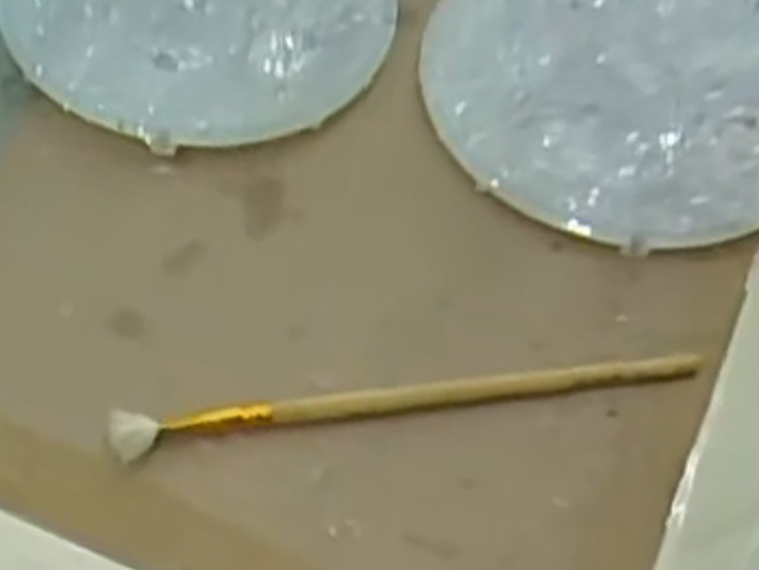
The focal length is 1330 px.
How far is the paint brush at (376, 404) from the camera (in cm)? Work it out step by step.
Edge pixels: (108, 434), (697, 374)
Real size across the view ≈ 16.5 cm
Apparent size = √((697 - 108)² + (434 - 374)²) = 592 px
Distance = focal length × real size / apparent size = 1330 × 16.5 / 592 = 37.1 cm
